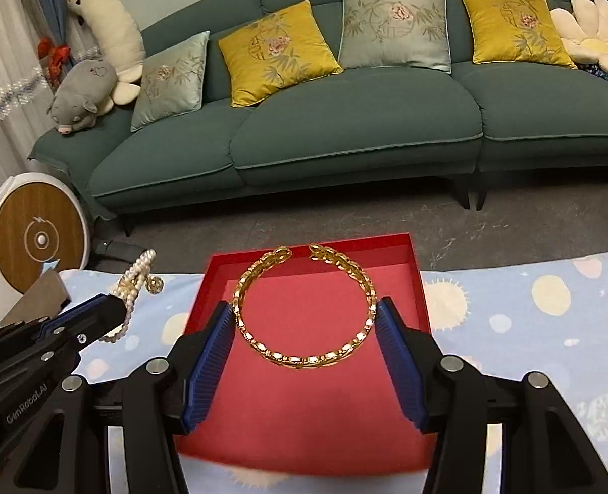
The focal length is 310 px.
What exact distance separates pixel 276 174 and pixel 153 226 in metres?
0.81

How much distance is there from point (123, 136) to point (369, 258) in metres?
1.34

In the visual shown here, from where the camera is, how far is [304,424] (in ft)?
0.83

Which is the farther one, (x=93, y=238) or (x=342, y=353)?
(x=93, y=238)

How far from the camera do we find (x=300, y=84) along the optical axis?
39.10 inches

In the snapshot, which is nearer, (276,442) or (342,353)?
(342,353)

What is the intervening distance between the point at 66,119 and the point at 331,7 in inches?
47.42

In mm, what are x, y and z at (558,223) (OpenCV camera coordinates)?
(820, -56, 754)

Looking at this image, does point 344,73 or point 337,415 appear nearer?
point 337,415

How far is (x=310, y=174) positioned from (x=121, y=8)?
160.9 centimetres

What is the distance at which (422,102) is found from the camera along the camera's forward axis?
71.6cm

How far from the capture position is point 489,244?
2.628ft

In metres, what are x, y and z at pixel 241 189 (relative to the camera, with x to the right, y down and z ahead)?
(-0.199, -0.181, 0.957)

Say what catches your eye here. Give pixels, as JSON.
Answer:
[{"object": "gold chain bangle", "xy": [302, 353]}, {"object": "pearl bracelet", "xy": [133, 280]}]

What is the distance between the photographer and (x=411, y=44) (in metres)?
0.85

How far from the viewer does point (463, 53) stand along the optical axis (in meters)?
0.88

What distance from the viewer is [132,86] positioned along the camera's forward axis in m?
1.21

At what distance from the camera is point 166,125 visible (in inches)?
42.67
